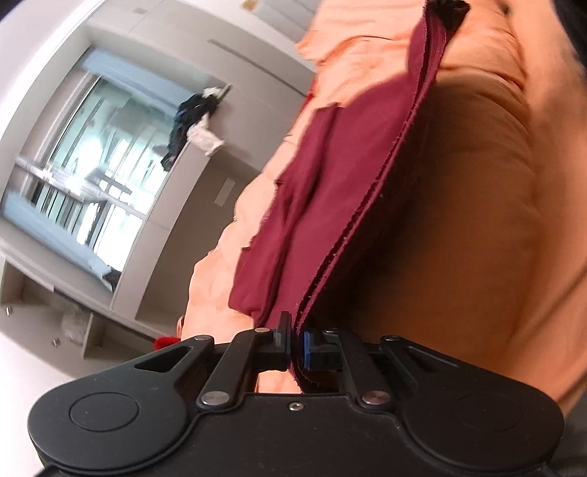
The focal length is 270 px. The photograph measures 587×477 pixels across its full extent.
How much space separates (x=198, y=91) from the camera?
1960mm

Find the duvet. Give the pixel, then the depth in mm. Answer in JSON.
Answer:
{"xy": [458, 220], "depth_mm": 169}

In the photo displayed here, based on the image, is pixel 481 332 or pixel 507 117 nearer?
pixel 481 332

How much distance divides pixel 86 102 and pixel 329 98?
279.0 centimetres

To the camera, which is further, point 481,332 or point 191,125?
point 191,125

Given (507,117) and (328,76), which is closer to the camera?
(507,117)

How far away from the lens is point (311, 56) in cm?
85.6

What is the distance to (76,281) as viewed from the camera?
1.554 m

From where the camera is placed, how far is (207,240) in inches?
91.50

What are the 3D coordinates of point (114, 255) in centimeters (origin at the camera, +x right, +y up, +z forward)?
(-172.9, -1.4, 219.0)

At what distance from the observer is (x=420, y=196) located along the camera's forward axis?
7.42 inches

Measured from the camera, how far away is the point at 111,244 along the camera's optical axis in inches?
85.66

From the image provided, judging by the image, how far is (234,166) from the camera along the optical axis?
209.7cm

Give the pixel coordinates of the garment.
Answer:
(330, 176)

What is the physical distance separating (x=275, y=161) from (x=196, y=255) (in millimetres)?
1783

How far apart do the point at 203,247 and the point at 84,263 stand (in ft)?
3.554

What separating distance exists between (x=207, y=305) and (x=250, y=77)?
1.843 meters

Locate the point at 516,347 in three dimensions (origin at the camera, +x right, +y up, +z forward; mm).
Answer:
(165, -70, 148)

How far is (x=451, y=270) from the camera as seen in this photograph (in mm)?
163
